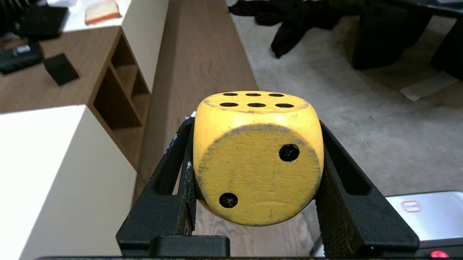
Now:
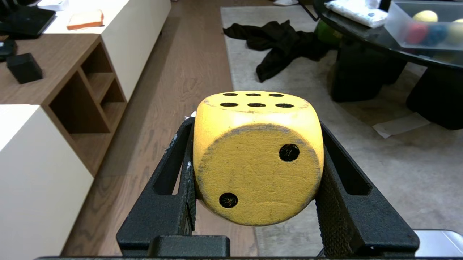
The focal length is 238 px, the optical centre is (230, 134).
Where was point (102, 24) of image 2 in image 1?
[120, 15]
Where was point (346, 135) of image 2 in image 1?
[373, 103]
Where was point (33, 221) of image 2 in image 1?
[99, 218]
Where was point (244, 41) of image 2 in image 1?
[252, 17]
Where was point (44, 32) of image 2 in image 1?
[63, 30]
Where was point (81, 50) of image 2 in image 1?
[107, 44]
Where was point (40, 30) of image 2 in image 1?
[59, 28]
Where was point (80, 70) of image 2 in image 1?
[110, 65]
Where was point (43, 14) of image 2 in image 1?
[56, 12]
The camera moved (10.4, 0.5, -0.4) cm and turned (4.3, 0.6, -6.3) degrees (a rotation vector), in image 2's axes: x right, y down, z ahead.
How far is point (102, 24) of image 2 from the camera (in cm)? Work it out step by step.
Same point in image 1: (120, 15)
Lens distortion: small
Without the rotation = (120, 15) rotated by (-4.3, -0.6, 6.3) degrees = (133, 25)
Disparity in x = 133 - 102 = 31 px
Pixels from centre = 133 - 230 = -97 px
Depth = (focal length * move right - pixels from centre * move ahead) / disparity = (238 * 10.4 - (-97) * (-0.4)) / 31 = (2475.2 - 38.8) / 31 = 2436.4 / 31 = 78.6 cm
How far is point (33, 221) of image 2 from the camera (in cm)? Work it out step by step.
Same point in image 1: (99, 218)
Lens distortion: small
Without the rotation = (99, 218) rotated by (-4.3, -0.6, 6.3) degrees = (82, 223)
Disparity in x = 82 - 33 = 49 px
Pixels from centre = 82 - 230 = -148 px
Depth = (focal length * move right - pixels from centre * move ahead) / disparity = (238 * 10.4 - (-148) * (-0.4)) / 49 = (2475.2 - 59.2) / 49 = 2416 / 49 = 49.3 cm
